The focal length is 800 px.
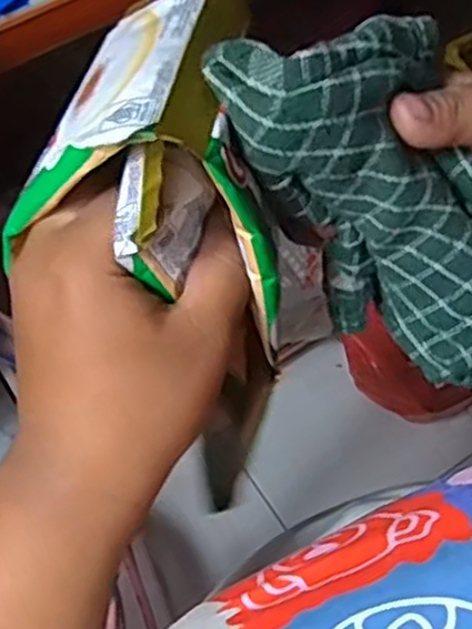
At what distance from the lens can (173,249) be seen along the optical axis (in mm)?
274

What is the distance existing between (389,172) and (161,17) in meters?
0.09

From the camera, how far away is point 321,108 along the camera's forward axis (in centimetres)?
23.5

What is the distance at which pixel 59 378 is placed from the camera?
0.858ft

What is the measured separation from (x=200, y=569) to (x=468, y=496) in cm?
123.6

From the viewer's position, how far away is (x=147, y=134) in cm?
23.3

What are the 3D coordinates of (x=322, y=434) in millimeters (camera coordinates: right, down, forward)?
(151, 209, 1371)

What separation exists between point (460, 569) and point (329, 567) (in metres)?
0.04

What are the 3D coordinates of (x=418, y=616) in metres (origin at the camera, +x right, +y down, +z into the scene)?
(0.048, 0.080, 0.207)

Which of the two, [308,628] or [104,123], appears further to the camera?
[104,123]

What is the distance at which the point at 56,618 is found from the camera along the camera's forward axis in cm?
25.9

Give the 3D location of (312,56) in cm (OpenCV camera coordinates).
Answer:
(2.2, -7.4, 23.3)

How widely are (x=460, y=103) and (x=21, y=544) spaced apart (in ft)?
0.67

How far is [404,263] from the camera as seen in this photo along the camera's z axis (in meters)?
0.30

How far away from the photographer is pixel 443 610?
0.21 meters

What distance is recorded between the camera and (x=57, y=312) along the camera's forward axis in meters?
0.26

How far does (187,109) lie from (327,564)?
14.9 cm

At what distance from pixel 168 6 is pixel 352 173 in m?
0.09

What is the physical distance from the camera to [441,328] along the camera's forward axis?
0.32 m
